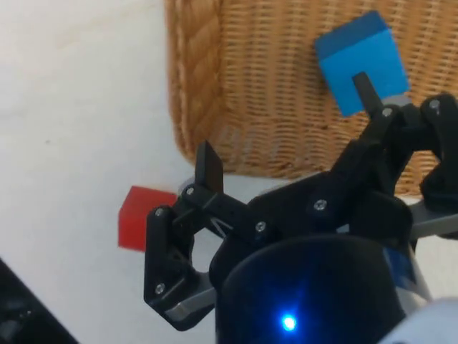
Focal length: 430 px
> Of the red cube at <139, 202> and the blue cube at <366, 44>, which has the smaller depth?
the blue cube
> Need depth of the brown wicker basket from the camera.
about 376 millimeters
